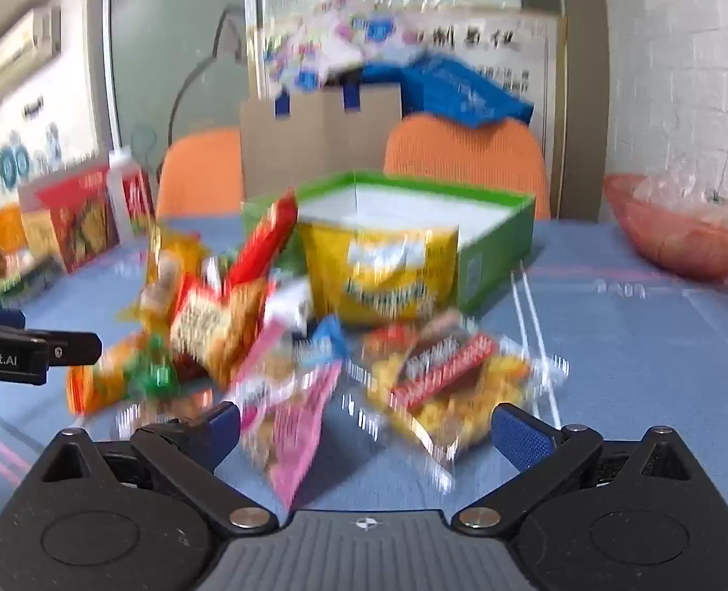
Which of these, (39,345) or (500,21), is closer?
(39,345)

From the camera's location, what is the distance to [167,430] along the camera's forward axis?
0.276 ft

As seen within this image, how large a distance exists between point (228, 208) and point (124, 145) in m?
0.782

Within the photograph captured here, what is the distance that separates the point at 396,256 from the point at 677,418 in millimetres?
220

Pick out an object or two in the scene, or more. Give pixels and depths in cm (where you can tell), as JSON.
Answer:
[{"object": "pink packet", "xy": [292, 440]}, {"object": "open green box", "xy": [497, 230], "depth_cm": 31.3}, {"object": "clear yellow-and-red packet", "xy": [445, 382]}, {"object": "pink bowl", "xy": [681, 230], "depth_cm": 29.4}, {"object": "yellow bag", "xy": [387, 277], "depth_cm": 25.4}]

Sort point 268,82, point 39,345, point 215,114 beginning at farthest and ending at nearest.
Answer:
point 215,114 → point 268,82 → point 39,345

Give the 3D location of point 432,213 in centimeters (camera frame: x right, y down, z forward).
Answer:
(8.9, -10.7, 49.8)

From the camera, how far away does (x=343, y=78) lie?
0.836 m

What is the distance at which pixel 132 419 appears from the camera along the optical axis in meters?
0.213

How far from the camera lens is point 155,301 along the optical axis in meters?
0.266

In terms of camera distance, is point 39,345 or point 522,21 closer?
point 39,345

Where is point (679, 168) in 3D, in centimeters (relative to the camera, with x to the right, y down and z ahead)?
(38.1, -15.8, 33.9)

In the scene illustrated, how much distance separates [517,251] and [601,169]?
851mm

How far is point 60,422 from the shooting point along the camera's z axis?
21.4cm

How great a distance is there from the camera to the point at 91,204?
49.4 cm

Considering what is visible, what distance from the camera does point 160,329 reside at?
274 mm

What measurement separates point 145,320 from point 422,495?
23.4 centimetres

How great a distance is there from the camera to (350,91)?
0.840m
